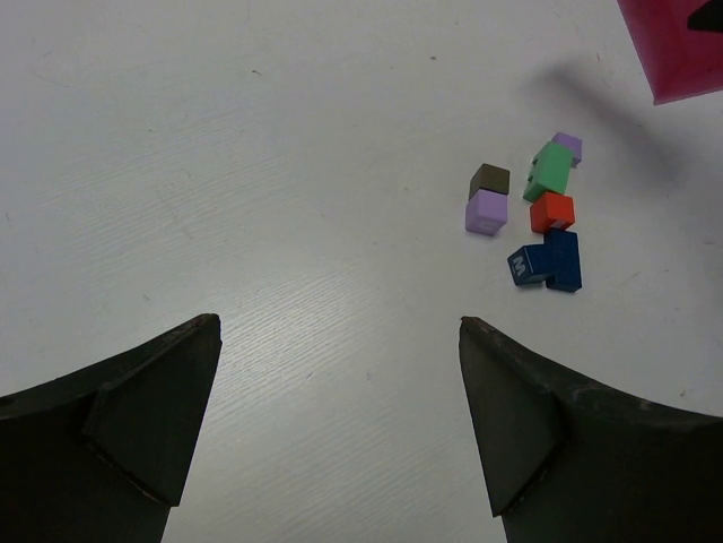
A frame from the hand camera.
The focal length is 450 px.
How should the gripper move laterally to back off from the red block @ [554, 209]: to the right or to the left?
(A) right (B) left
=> (B)
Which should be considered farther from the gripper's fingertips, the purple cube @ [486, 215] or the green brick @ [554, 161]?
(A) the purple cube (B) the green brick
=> (B)
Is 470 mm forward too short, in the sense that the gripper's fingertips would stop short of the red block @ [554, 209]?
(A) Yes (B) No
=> (B)
